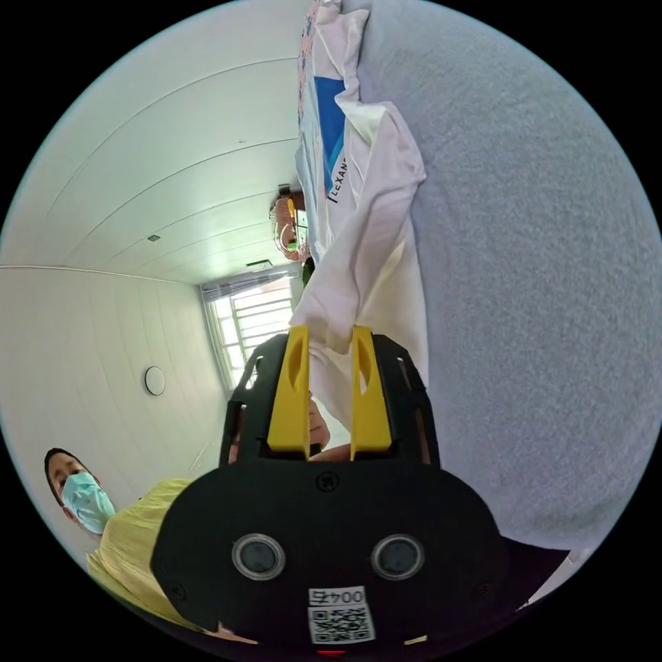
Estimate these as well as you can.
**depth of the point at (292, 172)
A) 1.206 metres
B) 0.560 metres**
A

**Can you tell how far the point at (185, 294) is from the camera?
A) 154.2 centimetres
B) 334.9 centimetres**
B

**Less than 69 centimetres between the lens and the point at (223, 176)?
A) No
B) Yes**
A

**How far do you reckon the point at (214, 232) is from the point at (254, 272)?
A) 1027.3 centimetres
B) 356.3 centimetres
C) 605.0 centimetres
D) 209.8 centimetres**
D

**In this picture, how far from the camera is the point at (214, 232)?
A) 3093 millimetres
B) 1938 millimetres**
B

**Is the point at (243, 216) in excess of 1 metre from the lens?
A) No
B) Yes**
B

